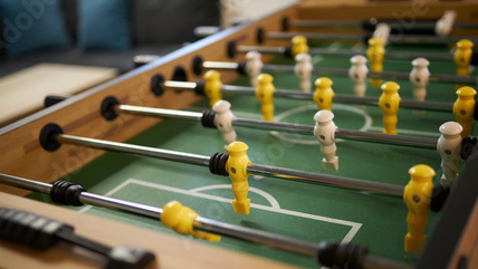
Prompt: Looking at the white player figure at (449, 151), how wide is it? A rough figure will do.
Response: 3 centimetres.

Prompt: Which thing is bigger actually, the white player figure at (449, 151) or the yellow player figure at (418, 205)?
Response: The yellow player figure.

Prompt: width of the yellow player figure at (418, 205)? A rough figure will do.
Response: 3 centimetres.

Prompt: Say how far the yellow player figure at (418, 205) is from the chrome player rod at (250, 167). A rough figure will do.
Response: 26 centimetres.

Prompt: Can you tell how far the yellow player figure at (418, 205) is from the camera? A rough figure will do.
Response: 100 centimetres.

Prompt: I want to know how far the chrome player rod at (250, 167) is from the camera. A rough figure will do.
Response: 112 centimetres.

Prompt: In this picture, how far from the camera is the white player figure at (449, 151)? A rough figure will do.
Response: 112 centimetres.

